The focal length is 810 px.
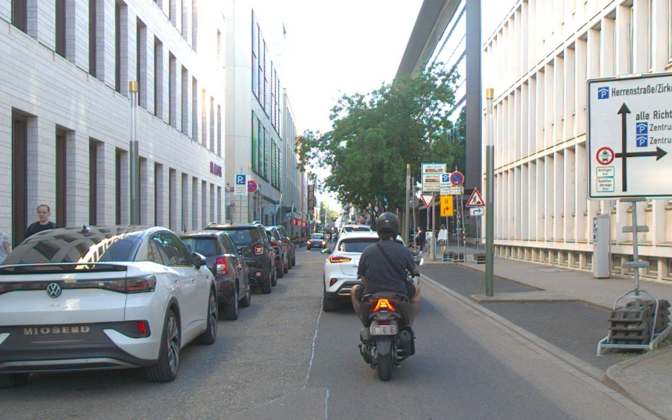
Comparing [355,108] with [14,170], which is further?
[355,108]

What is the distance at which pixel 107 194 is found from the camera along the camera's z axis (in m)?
22.1

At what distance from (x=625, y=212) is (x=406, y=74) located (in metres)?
41.0

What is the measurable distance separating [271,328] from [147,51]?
53.4 feet

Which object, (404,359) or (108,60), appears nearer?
(404,359)

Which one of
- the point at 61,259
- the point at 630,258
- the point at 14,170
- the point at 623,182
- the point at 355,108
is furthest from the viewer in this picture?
the point at 355,108

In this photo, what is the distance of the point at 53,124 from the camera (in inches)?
712

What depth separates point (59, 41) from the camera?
19.6 metres

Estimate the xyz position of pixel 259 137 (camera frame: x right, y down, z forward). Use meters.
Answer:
(-6.00, -5.42, 64.60)

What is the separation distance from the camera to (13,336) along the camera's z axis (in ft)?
26.1

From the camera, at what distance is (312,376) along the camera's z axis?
8766mm

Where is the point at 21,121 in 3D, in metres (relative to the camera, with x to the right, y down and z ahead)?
(-6.39, -1.71, 17.17)

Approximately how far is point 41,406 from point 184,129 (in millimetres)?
27139

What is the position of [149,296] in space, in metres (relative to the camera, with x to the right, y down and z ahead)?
(-1.80, 0.81, 8.02)

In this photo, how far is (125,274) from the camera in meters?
7.94

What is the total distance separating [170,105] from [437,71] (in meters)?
34.5

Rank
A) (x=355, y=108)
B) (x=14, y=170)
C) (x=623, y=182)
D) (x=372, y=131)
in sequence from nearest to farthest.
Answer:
(x=623, y=182) < (x=14, y=170) < (x=372, y=131) < (x=355, y=108)

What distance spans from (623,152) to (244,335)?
600cm

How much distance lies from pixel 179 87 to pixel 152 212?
6608mm

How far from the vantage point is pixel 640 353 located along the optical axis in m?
10.0

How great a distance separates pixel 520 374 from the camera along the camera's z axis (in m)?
8.87

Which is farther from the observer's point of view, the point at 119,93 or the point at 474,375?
the point at 119,93

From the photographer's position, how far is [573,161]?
26.9m
